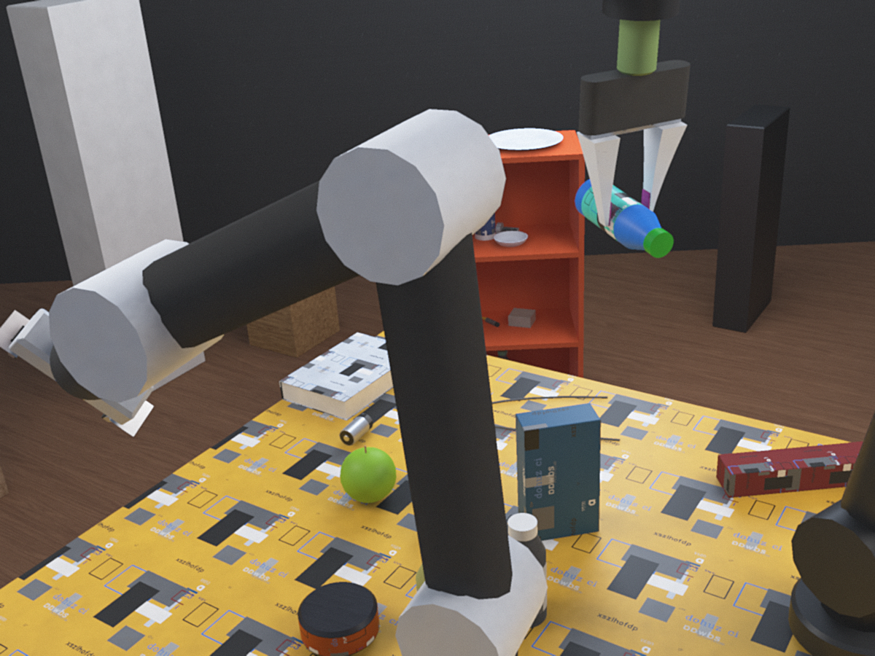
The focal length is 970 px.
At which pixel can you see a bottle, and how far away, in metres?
(627, 221), 1.071 metres

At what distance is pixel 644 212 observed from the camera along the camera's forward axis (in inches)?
42.19

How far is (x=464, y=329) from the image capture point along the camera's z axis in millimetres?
657

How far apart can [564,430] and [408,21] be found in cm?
315.4

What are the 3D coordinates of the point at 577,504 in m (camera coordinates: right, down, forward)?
(0.165, 0.208, 1.147)

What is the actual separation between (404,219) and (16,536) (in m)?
2.51

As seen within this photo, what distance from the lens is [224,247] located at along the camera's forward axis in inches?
26.18

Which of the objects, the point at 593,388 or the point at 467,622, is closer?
the point at 467,622

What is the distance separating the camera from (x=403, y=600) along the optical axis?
1081 mm

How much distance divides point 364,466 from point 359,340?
41.8 cm

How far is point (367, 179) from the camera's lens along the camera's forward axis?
1.962ft

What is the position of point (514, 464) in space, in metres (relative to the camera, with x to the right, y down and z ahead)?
(0.104, 0.185, 1.311)

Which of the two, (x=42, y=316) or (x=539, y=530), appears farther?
(x=539, y=530)

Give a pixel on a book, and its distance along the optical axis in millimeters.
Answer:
(342, 378), 1491 millimeters

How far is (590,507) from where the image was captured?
1152 mm

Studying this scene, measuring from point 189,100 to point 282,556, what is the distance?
328.7 centimetres

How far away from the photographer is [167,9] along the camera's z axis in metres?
3.93

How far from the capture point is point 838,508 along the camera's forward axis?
933 millimetres

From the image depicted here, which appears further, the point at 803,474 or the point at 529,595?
the point at 803,474
